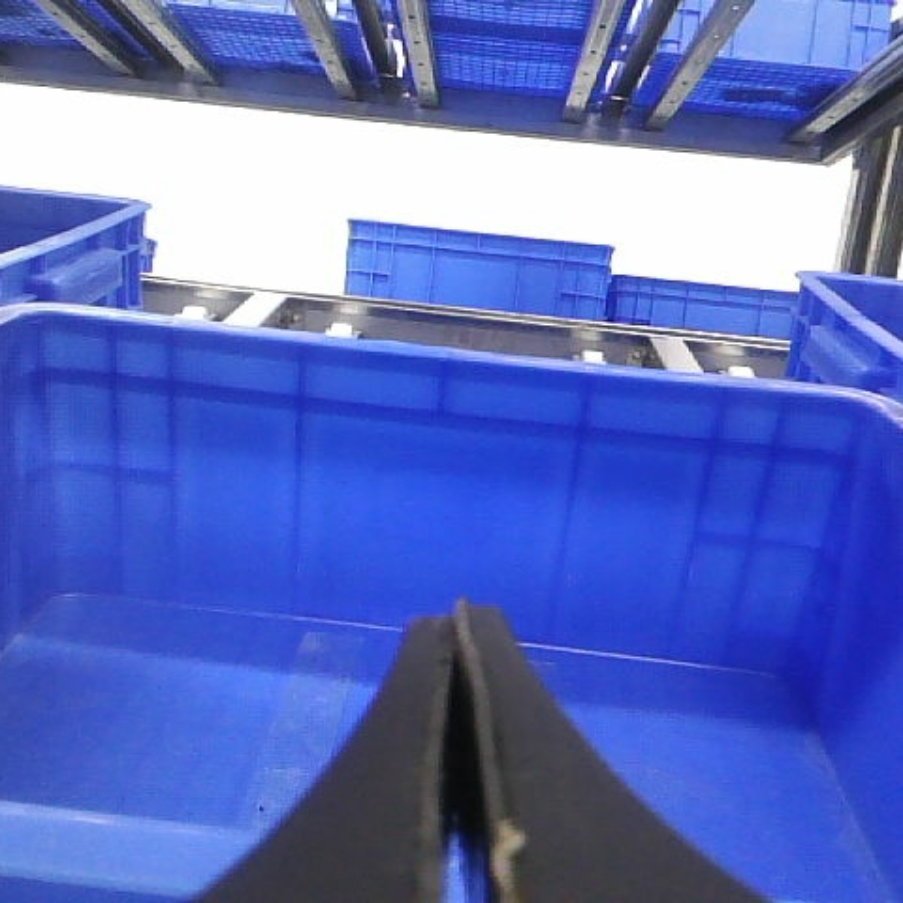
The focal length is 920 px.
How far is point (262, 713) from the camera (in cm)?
43.5
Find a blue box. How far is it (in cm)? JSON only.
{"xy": [396, 262], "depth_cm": 150.4}
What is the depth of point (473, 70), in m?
1.913
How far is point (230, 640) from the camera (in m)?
0.481
